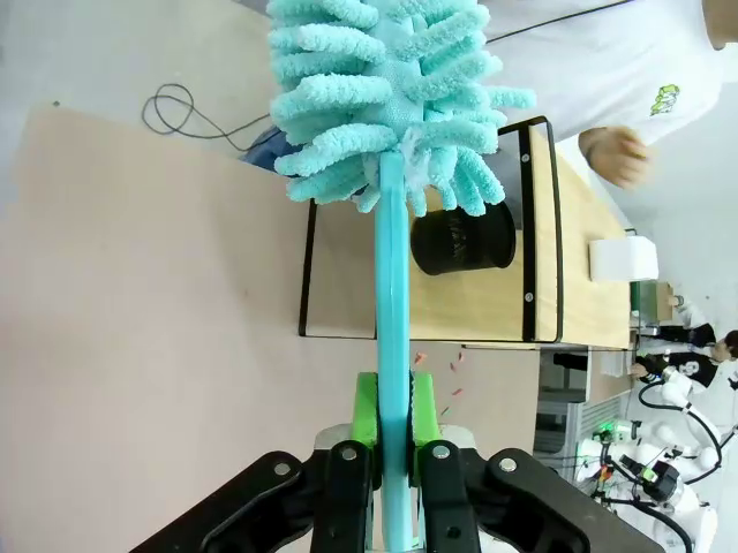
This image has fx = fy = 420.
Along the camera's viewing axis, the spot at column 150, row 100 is one hundred twenty centimetres out.
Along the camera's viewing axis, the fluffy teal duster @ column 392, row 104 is twelve centimetres out.
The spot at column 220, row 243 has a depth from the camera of fifty centimetres.
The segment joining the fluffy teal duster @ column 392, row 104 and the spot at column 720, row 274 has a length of three hundred sixty-two centimetres.
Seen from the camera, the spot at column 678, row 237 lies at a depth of two hundred seventy-seven centimetres.
